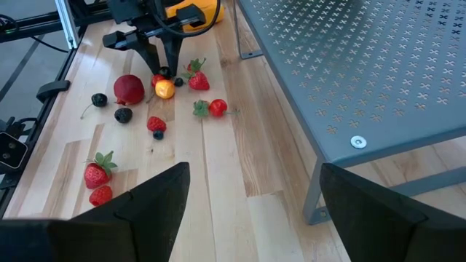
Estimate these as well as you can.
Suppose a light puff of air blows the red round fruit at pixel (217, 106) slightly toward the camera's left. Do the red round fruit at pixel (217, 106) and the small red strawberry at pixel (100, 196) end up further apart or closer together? closer together
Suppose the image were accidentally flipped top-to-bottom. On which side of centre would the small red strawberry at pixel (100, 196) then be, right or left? left
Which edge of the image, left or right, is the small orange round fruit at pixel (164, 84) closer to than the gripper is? left
